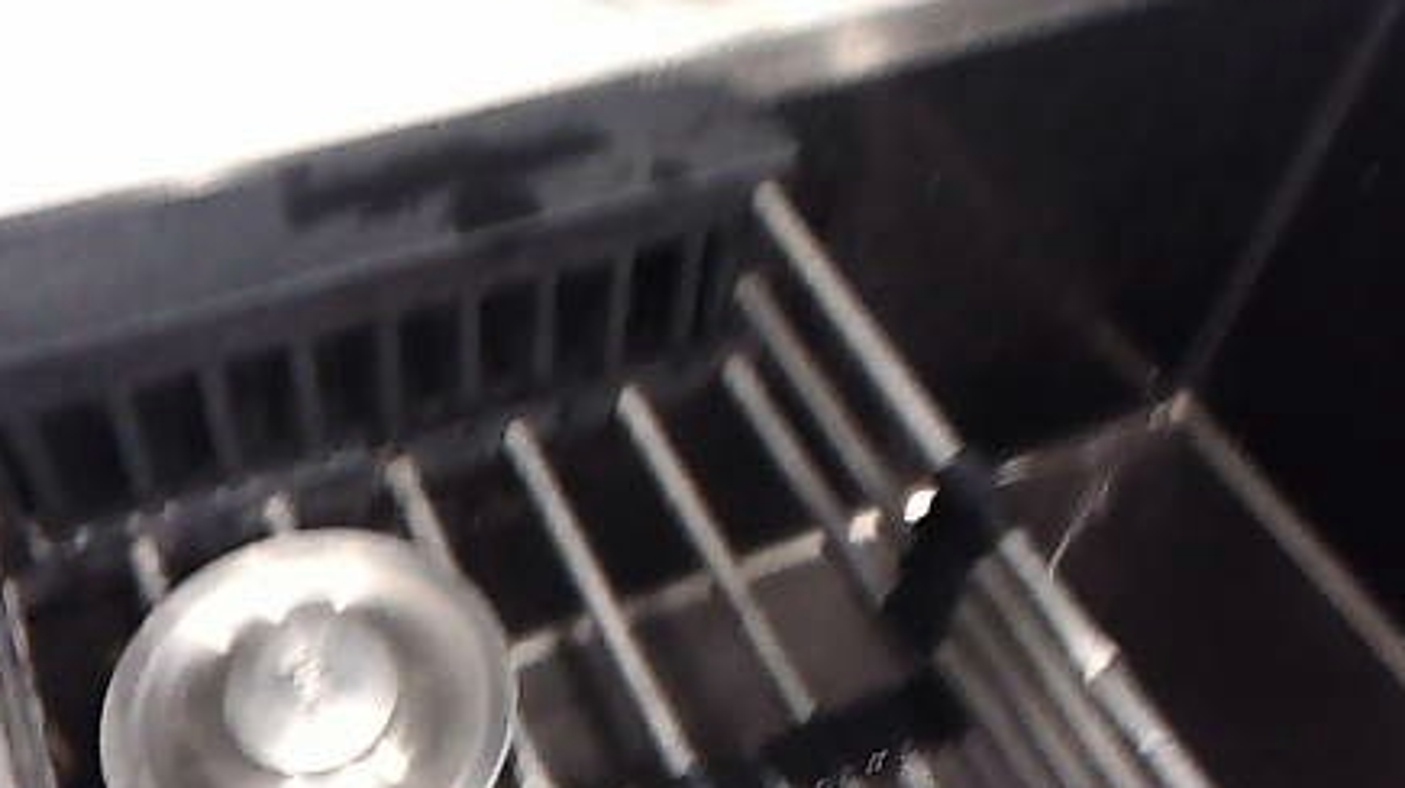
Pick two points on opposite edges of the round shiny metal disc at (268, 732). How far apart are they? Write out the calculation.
True size ~ 8.5 cm
Opposite edges: (107, 786), (505, 653)
Size in the image = sqrt((505 - 107)**2 + (786 - 653)**2) = 420 px
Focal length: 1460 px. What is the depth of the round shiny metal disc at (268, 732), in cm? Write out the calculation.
Distance = focal length * true size / size in the image = 1460 * 8.5 / 420 = 29.5 cm
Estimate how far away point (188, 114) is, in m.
0.353
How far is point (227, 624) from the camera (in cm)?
32.4
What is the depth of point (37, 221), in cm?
31.9
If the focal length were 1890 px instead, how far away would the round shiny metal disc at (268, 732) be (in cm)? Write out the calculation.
Distance = focal length * true size / size in the image = 1890 * 8.5 / 420 = 38.2 cm
